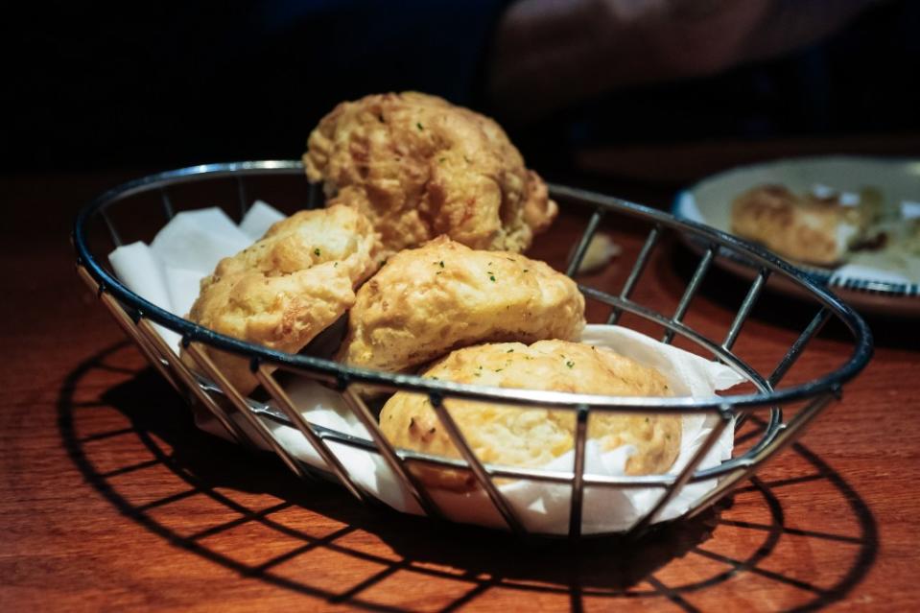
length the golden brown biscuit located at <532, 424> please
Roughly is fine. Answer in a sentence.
Tip to tip, the golden brown biscuit located at <532, 424> measures about 3 in.

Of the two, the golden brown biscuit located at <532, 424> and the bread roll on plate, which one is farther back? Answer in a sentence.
Depth comparison of the golden brown biscuit located at <532, 424> and the bread roll on plate: the farther is the bread roll on plate.

